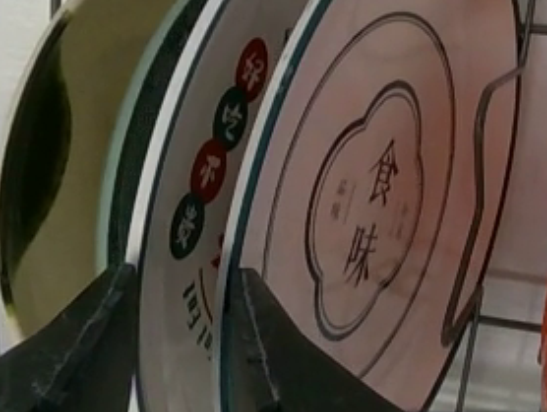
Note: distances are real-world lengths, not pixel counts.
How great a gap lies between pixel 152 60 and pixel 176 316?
0.06 meters

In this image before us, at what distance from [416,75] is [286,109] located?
69 mm

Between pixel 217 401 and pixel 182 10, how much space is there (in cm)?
9.3

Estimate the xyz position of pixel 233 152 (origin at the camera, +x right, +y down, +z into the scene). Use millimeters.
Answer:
(-10, -12, 178)

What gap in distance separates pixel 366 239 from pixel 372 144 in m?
0.03

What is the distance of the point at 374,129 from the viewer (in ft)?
0.68

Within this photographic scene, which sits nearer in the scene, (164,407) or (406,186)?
(164,407)

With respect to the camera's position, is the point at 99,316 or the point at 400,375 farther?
the point at 400,375

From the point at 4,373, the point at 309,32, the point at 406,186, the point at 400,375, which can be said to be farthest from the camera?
the point at 400,375

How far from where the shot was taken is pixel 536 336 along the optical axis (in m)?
0.32

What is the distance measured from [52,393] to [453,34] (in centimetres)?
18.1

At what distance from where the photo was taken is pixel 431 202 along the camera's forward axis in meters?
0.25

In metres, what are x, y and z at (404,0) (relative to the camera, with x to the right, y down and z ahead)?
(0.033, -0.053, 0.200)

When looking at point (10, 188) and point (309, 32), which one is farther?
point (10, 188)

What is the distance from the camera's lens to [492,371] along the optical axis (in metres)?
0.33

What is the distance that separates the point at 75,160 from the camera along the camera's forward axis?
20.4cm

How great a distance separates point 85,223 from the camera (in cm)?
20.4

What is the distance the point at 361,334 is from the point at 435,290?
4.9cm

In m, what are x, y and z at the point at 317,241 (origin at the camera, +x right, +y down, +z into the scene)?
(0.011, 0.009, 0.198)

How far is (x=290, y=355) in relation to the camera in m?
0.10

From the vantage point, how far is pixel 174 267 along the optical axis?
0.549ft

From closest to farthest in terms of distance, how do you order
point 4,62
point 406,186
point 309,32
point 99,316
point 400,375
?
point 99,316 < point 309,32 < point 406,186 < point 400,375 < point 4,62

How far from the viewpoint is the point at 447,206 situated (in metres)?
0.26
